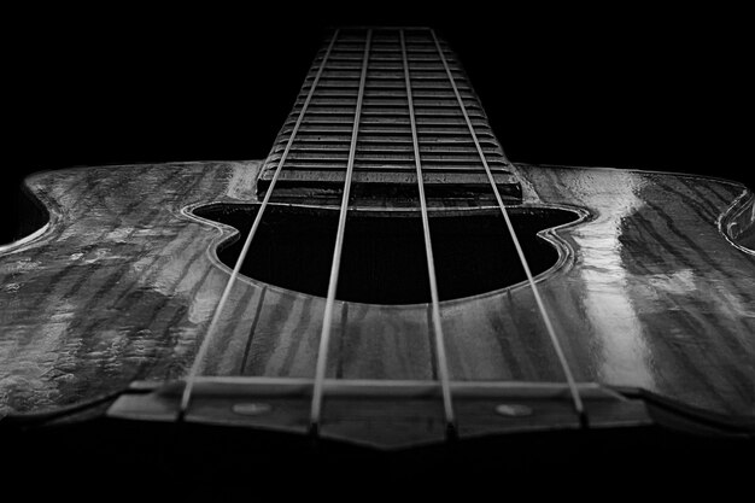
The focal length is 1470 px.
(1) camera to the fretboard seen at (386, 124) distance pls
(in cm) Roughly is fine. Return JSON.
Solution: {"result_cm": 34}
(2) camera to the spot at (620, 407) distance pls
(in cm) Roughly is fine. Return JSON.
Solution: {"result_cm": 19}
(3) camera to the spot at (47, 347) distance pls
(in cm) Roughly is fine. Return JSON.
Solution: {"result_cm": 22}
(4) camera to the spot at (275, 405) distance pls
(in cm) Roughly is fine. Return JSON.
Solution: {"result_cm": 19}
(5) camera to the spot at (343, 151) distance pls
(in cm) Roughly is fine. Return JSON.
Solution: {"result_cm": 32}
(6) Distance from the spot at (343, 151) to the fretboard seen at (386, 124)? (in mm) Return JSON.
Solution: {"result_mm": 22}
